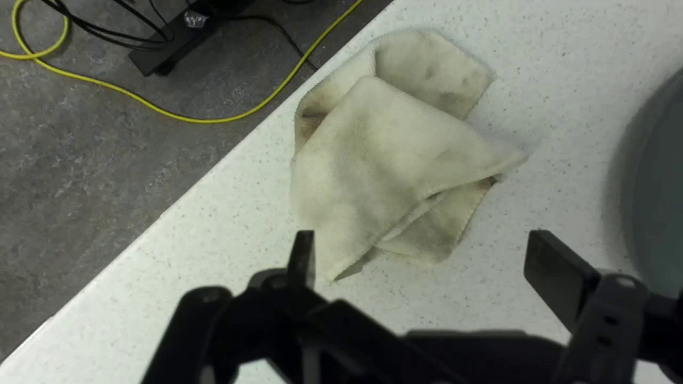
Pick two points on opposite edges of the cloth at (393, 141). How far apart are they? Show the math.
True span ≈ 16.7 cm
Edge pixels: (359, 52), (438, 260)
Span in pixels = √((438 − 359)² + (260 − 52)²) = 222 px
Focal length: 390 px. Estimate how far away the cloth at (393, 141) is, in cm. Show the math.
Distance from the camera = focal length × true span ÷ span in pixels = 390 × 16.7 ÷ 222 = 29.3 cm
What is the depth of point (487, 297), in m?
0.32
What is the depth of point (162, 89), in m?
1.11
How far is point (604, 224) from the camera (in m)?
0.31
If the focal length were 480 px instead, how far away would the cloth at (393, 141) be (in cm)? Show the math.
Distance from the camera = focal length × true span ÷ span in pixels = 480 × 16.7 ÷ 222 = 36.1 cm
